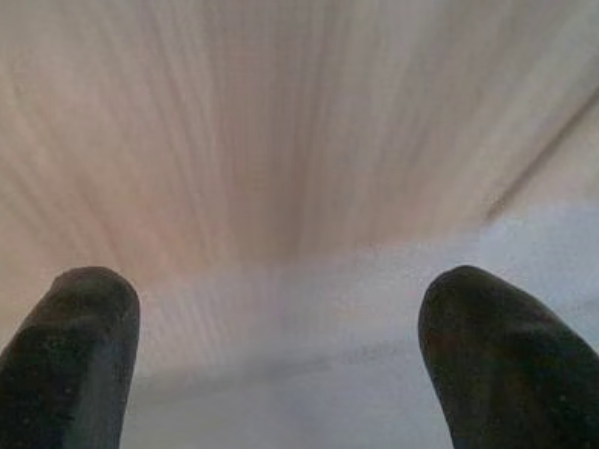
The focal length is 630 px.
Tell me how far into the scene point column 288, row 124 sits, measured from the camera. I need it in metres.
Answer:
0.246 m
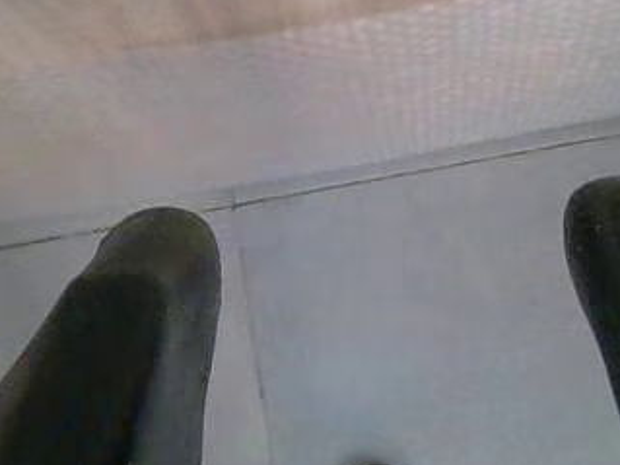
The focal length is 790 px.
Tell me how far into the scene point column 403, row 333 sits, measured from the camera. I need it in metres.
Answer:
0.644 m
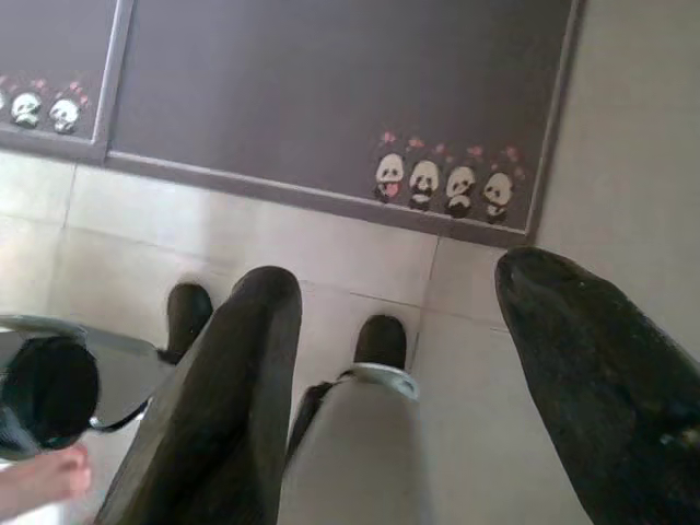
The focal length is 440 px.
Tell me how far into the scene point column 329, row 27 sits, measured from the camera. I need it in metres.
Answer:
0.615 m
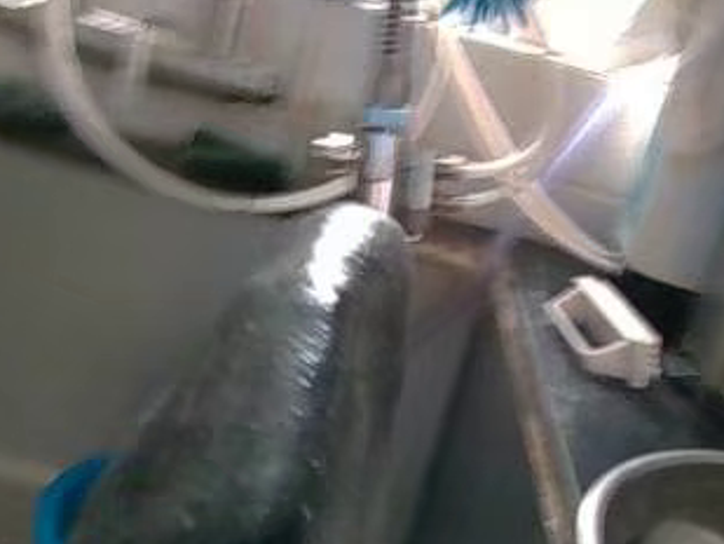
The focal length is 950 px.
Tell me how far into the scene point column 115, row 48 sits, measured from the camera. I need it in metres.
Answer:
0.567 m
